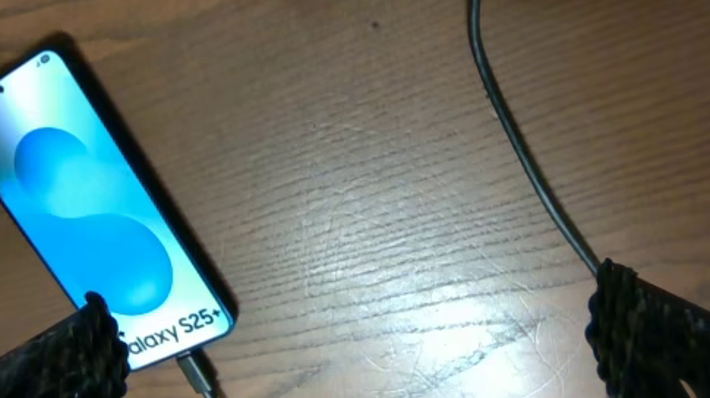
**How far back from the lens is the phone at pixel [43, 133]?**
21.4cm

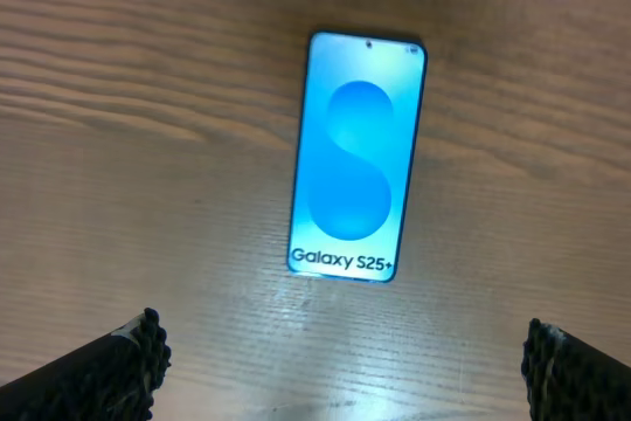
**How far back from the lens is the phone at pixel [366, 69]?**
23.7cm

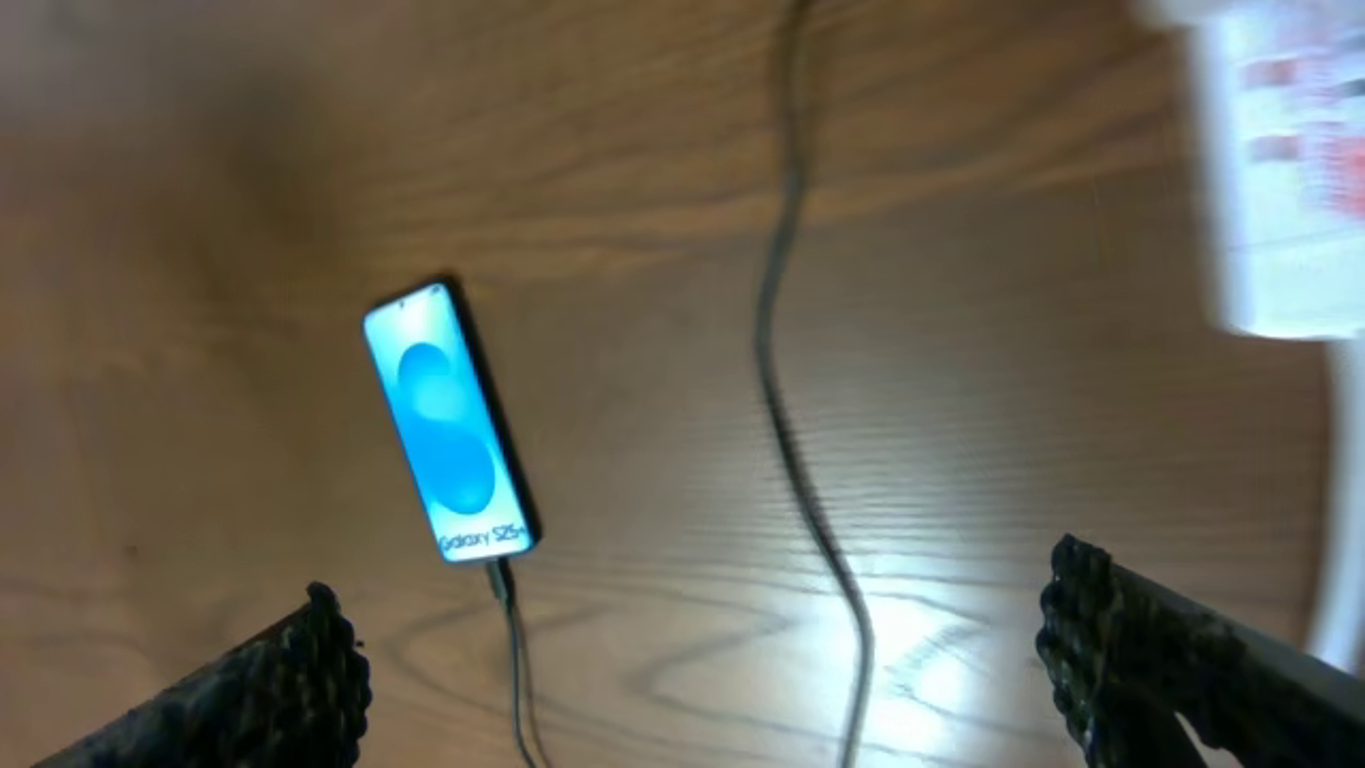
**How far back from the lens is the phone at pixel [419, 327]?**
38.3cm

